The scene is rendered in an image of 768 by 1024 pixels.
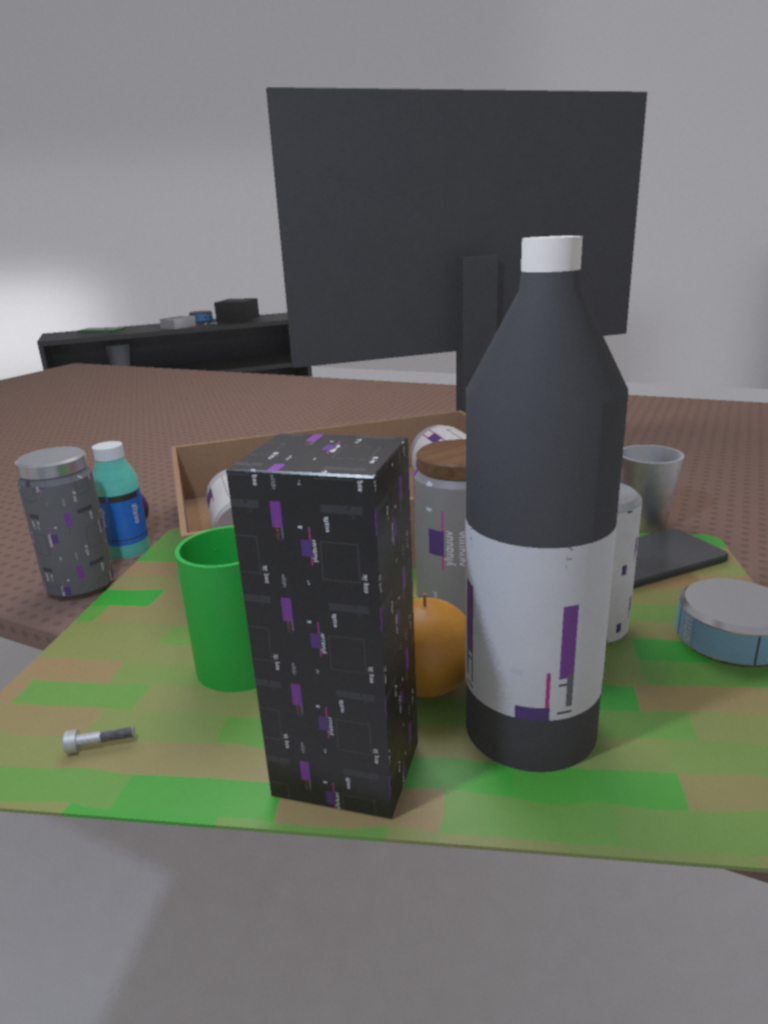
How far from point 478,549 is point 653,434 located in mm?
808

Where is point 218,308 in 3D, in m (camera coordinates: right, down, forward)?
(-0.598, -0.735, 2.484)

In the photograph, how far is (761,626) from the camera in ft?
1.668

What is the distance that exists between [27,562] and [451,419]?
568mm

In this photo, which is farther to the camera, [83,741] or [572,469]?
[83,741]

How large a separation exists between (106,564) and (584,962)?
37.64 inches

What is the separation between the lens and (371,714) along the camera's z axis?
37.5cm

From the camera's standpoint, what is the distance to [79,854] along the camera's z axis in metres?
1.301

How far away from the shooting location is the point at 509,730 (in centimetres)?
42.5

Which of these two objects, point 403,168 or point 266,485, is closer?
point 266,485

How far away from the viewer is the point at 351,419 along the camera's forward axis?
127.1 centimetres

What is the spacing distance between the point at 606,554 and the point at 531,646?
0.068 m

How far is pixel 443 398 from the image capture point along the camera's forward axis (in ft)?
4.573

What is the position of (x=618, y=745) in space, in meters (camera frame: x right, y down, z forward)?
(0.153, 0.153, 0.450)

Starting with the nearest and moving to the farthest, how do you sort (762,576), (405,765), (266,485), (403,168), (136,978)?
(266,485) < (405,765) < (762,576) < (403,168) < (136,978)

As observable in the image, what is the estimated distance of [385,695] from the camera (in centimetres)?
36.8

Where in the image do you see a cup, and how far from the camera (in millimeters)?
(652, 481), 719 millimeters

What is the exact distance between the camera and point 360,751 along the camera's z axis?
388 mm
